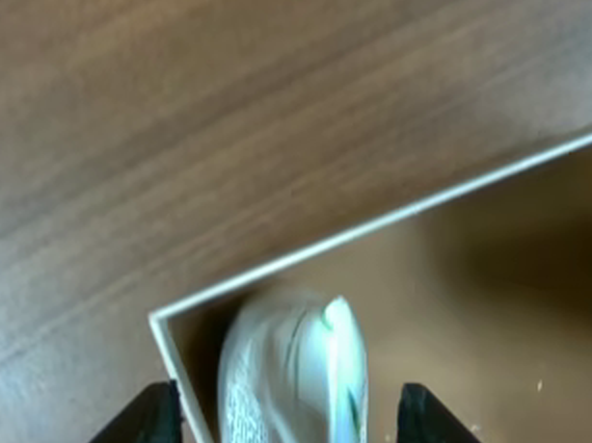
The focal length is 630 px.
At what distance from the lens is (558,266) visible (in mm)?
289

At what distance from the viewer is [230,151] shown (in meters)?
0.287

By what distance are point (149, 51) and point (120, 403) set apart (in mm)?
161

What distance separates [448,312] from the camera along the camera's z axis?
288 millimetres

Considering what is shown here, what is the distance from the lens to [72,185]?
0.284 meters

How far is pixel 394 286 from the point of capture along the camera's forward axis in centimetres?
28.7

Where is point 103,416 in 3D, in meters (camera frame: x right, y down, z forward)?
(-0.087, 0.088, 0.284)

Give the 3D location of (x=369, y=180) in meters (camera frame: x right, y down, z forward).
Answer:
(0.034, -0.019, 0.288)

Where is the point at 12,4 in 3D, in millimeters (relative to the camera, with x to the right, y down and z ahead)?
(-132, -101, 284)

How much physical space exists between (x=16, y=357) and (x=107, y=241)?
66mm

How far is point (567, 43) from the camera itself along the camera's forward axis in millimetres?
291

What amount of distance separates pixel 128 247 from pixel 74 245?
0.97 inches

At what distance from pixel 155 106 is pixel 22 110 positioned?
6.1cm

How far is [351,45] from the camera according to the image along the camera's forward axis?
0.289 metres

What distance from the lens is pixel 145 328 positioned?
0.285 meters

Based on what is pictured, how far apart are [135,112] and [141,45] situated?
0.032 metres

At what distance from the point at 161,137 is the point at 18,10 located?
0.294 feet

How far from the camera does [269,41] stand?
288 mm
